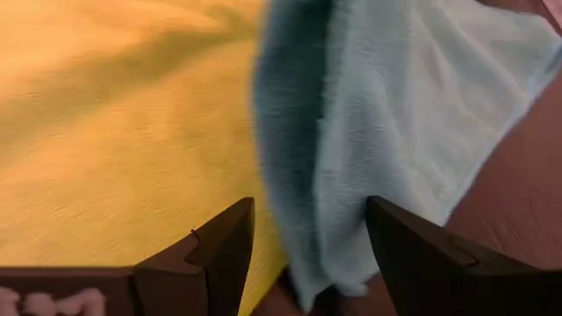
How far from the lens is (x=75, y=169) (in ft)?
0.41

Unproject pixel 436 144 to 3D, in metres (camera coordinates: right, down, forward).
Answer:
(0.087, -0.008, 0.159)

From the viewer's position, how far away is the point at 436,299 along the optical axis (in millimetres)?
65

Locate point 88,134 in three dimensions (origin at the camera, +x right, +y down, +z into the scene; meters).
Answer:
(-0.091, -0.011, 0.132)

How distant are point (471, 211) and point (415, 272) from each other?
10.4 cm

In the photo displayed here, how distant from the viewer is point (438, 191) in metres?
0.15

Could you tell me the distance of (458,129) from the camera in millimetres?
170

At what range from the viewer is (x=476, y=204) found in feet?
0.51

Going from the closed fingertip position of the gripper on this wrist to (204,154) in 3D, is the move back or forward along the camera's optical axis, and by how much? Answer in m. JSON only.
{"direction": "forward", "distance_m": 0.032}

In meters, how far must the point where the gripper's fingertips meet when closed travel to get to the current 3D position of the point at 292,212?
0.009

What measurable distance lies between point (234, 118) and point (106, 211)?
0.07 meters

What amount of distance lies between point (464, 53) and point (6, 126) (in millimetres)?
262

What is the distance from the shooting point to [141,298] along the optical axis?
0.04 m

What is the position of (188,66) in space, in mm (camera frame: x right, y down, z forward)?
(-55, -54, 165)

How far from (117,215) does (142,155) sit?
30mm

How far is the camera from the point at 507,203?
0.519ft

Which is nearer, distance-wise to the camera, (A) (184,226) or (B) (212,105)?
(A) (184,226)

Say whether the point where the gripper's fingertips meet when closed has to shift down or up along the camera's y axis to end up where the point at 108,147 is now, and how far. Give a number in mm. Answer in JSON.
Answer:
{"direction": "up", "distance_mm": 23}

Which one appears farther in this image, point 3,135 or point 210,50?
point 210,50

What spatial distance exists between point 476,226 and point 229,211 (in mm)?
133

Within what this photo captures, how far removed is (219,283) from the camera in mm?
66

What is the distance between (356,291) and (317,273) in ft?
0.07

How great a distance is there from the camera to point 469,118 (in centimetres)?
17.7

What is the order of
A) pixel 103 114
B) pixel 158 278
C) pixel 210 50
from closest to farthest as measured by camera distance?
1. pixel 158 278
2. pixel 103 114
3. pixel 210 50

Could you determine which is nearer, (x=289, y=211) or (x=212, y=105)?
(x=289, y=211)

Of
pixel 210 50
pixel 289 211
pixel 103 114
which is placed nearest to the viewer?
pixel 289 211

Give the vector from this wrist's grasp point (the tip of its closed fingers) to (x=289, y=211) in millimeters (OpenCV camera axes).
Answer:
(-8, 3, 5)
